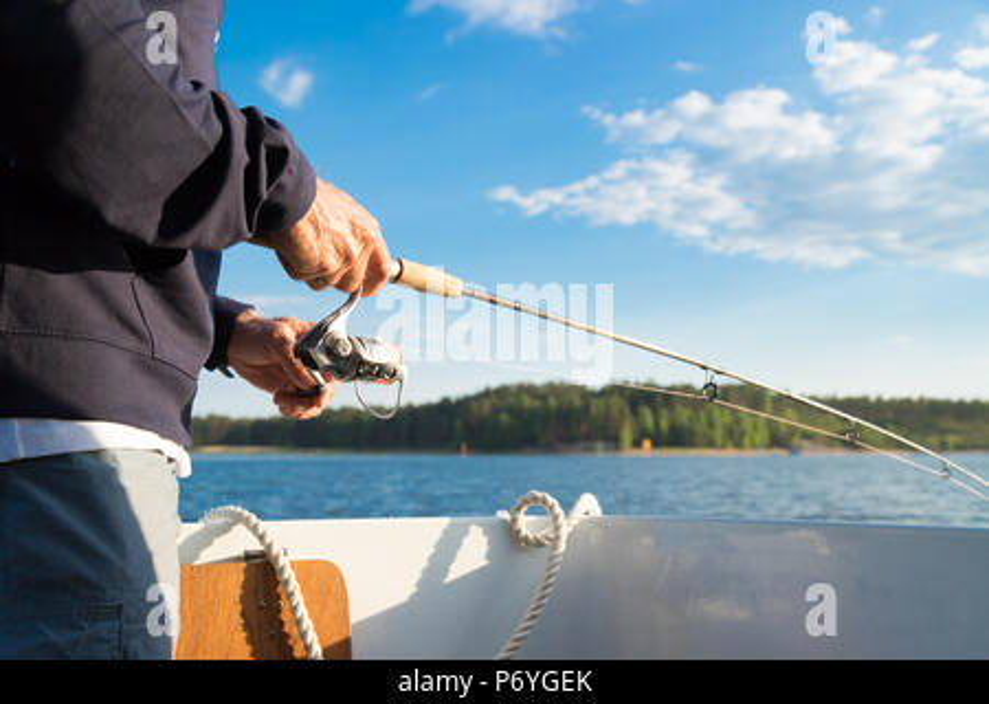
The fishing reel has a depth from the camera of 1.24 m.
